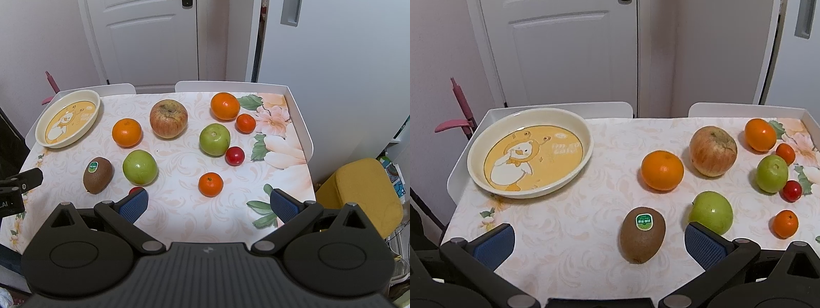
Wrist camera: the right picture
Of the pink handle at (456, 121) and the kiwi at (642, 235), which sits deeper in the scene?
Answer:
pink handle
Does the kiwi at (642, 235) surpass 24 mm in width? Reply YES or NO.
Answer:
YES
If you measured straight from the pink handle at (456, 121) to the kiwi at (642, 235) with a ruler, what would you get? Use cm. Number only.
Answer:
56.6
